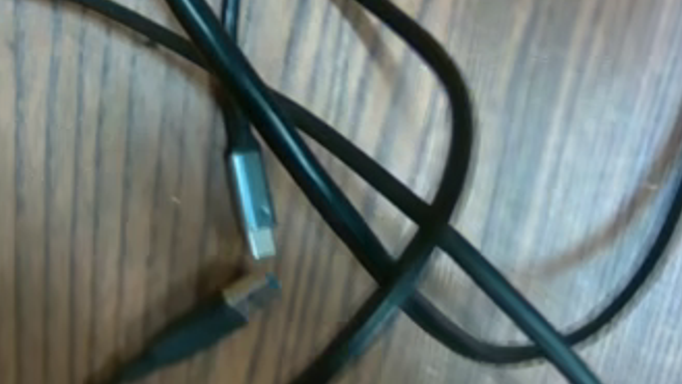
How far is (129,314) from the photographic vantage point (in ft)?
0.600

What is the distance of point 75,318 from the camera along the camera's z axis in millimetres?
180

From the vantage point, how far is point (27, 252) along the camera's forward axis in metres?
0.176

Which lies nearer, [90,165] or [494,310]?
[90,165]

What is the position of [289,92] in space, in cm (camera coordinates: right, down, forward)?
(-1.5, -2.7, 18.5)

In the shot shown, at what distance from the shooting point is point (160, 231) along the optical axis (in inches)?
7.18

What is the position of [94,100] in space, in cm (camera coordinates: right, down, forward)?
(-6.7, -2.5, 17.6)

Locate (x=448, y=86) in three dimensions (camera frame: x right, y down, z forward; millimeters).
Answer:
(28, -28, 193)

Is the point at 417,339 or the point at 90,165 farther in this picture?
the point at 417,339

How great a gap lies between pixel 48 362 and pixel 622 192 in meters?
0.169

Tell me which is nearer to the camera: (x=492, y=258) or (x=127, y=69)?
(x=127, y=69)

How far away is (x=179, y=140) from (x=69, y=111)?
31mm

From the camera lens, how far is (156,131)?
180mm

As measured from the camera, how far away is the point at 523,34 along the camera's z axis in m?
0.195

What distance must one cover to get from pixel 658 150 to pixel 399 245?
76 mm

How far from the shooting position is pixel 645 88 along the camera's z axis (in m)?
0.203

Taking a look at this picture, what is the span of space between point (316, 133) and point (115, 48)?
0.193 feet

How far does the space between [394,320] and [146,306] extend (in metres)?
0.071

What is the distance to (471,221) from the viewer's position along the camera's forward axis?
198 millimetres

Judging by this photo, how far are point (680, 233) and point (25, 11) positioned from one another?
19.2cm

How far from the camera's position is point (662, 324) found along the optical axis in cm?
21.2
